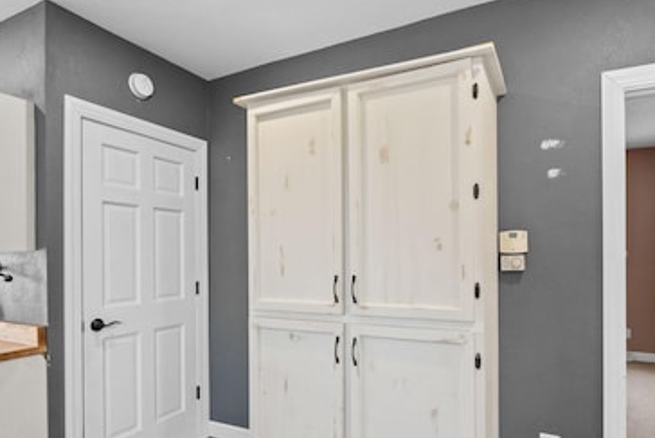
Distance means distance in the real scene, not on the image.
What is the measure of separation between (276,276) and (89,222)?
3.64 feet

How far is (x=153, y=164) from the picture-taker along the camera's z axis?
2.87 metres

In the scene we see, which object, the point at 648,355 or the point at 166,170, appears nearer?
the point at 166,170

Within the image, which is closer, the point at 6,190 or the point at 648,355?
the point at 6,190

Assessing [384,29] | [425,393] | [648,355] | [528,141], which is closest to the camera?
[425,393]

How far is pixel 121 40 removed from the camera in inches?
109

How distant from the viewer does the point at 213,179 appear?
10.6 feet

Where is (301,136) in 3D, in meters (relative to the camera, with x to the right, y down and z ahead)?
(-0.11, -0.39, 2.16)

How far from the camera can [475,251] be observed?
66.1 inches

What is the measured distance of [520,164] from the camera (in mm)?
2120

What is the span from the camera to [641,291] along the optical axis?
494cm

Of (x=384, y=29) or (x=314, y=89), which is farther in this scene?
(x=384, y=29)

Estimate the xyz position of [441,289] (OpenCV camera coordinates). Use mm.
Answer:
(488, 302, 1751)

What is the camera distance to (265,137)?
2.28 metres

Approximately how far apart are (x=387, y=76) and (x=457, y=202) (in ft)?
2.13

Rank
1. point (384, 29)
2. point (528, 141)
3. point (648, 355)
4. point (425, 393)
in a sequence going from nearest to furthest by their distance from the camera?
point (425, 393) → point (528, 141) → point (384, 29) → point (648, 355)

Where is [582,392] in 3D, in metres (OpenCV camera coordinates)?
(1.21, 0.82, 1.87)

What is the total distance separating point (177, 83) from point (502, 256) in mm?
2392

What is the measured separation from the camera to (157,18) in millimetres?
2563

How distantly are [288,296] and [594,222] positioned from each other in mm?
1497

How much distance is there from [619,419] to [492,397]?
567 millimetres

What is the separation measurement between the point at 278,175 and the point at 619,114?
5.32ft

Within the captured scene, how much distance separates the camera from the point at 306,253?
2.10m
